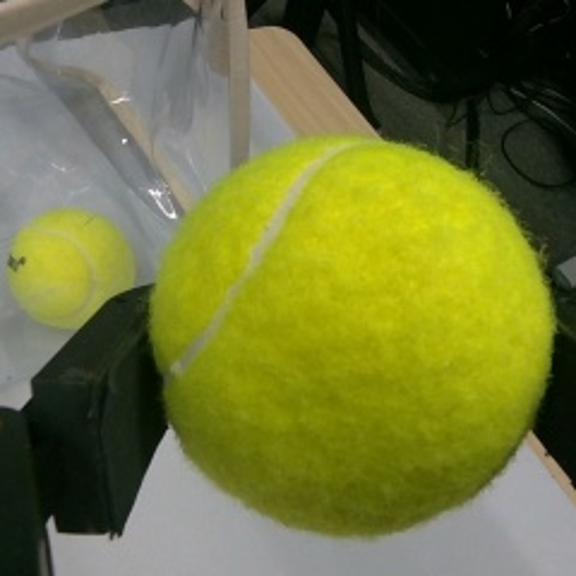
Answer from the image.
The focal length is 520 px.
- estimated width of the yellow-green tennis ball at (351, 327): 5.8 cm
